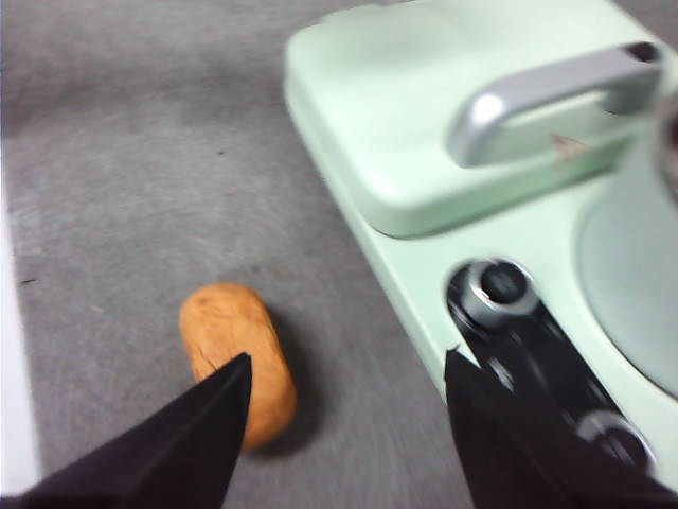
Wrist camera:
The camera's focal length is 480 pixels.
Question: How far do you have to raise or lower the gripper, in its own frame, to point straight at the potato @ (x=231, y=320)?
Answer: down by 0.054 m

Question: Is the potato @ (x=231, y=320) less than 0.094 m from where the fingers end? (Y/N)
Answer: N

